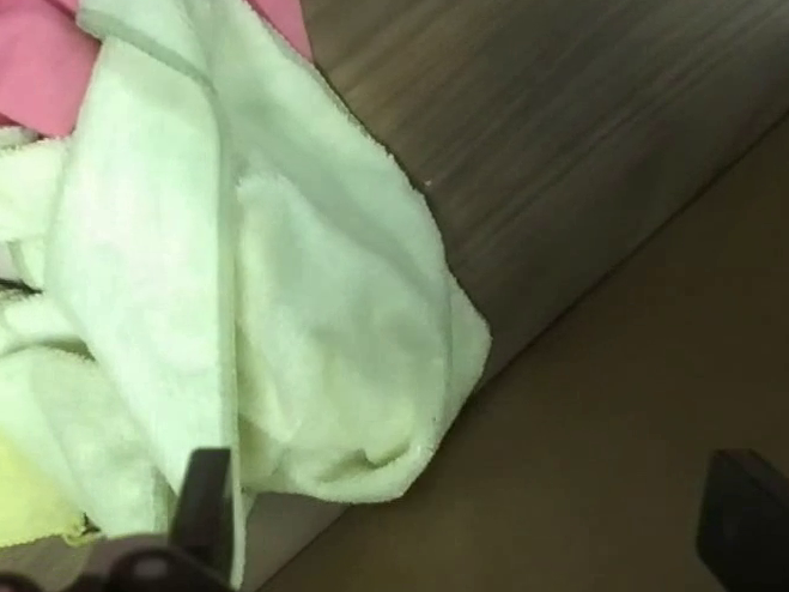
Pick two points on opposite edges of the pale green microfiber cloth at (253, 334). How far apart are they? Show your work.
True span ≈ 18.0 cm
Endpoints: (21, 129), (414, 477)
Span in the image = √((414 − 21)² + (477 − 129)²) = 525 px
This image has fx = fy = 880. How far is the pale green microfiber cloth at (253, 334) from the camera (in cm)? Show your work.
Distance from the camera = focal length × true span / span in the image = 880 × 18.0 / 525 = 30.2 cm
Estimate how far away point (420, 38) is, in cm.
32.2
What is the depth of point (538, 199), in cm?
34.0
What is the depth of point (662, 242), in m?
0.34
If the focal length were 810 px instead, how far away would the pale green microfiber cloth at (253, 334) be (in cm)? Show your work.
Distance from the camera = focal length × true span / span in the image = 810 × 18.0 / 525 = 27.8 cm
